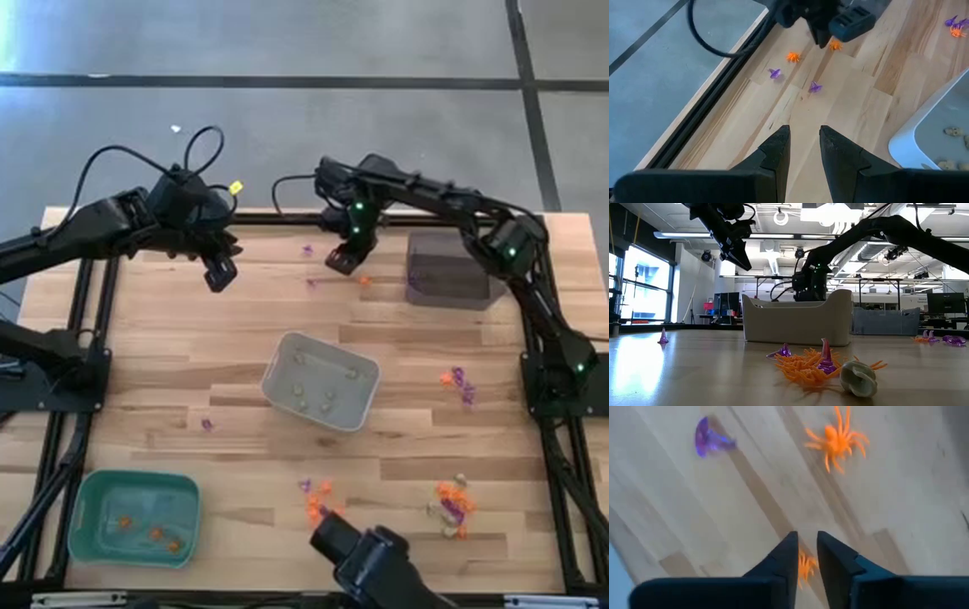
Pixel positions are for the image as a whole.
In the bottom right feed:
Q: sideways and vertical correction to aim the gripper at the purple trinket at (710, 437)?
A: left: 6.6 centimeters / up: 5.7 centimeters
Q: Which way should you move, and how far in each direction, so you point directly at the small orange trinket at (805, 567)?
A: left: 0.1 centimeters / down: 3.7 centimeters
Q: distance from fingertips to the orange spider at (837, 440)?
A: 5.8 centimeters
